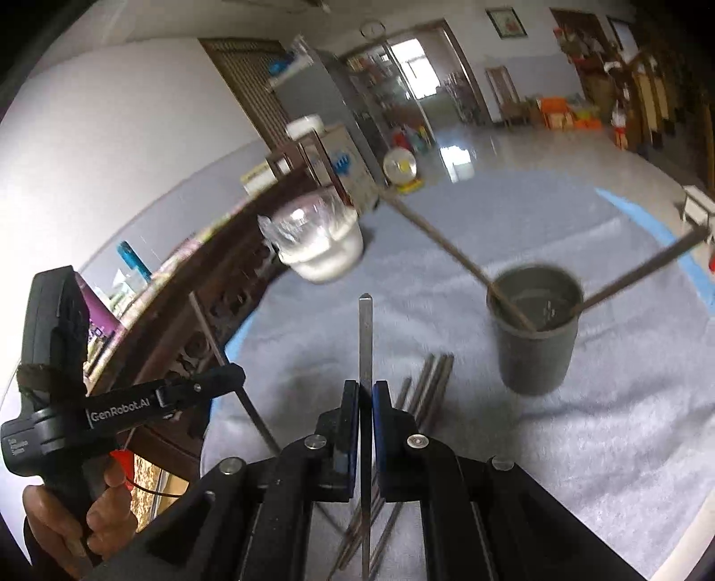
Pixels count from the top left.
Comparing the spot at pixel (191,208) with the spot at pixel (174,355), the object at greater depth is the spot at pixel (191,208).
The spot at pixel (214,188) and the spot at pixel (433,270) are 1810 mm apart.
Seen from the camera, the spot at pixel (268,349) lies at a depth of 452 mm.
